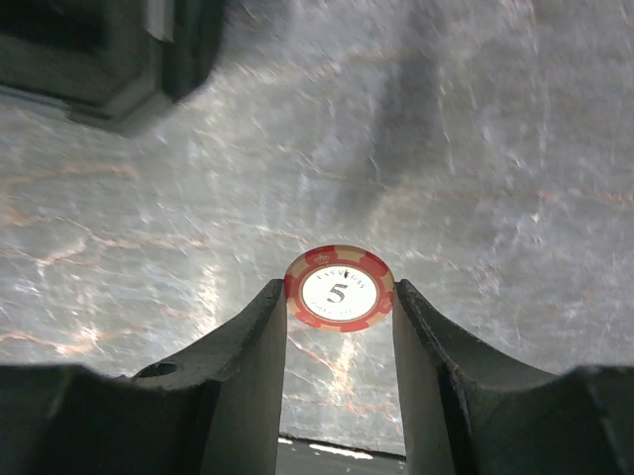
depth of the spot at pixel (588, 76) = 14.4 centimetres.
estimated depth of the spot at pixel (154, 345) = 24.9 centimetres.
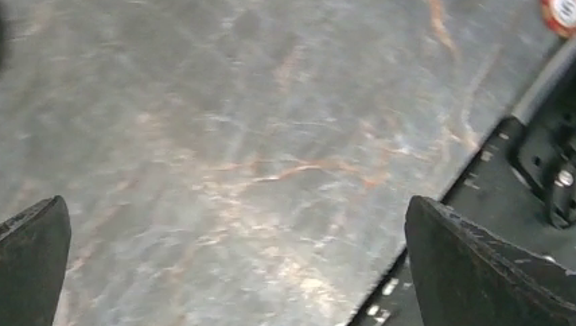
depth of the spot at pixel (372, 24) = 34.2 centimetres.
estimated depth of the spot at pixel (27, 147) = 26.4 centimetres.
